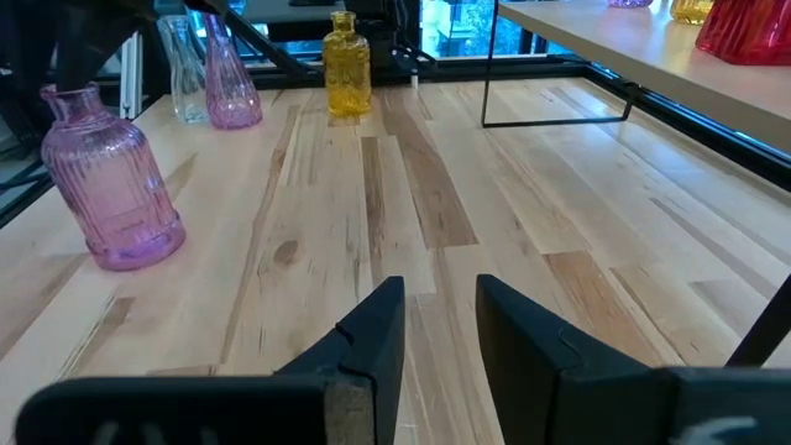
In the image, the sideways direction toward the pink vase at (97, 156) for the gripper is left.
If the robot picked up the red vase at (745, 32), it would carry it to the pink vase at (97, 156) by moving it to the left in the frame.
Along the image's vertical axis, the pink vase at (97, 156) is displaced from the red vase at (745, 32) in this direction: down.
